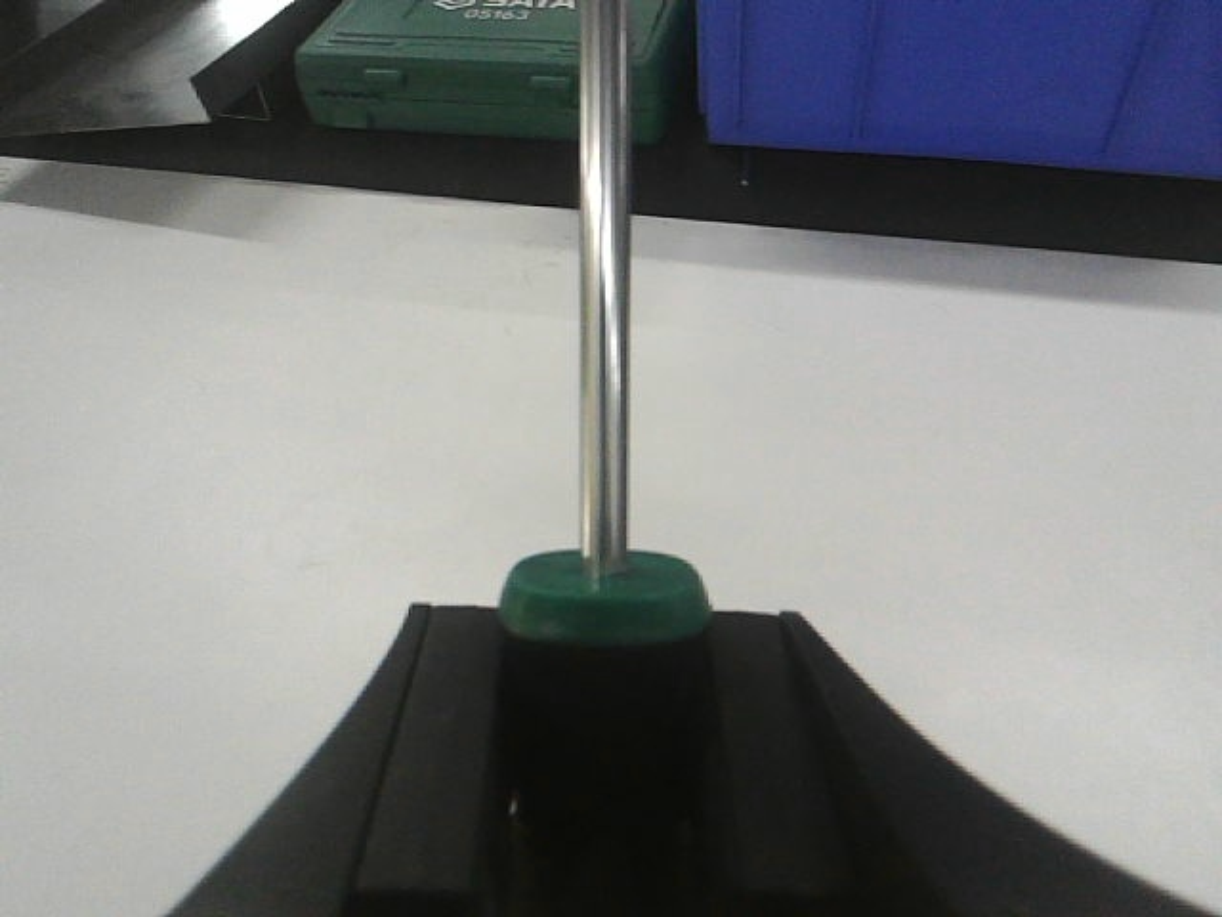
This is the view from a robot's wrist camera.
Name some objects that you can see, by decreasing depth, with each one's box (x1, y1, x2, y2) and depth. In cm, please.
green plastic tool case: [296, 0, 693, 143]; 82.3 cm
blue plastic bin: [699, 0, 1222, 178]; 69.8 cm

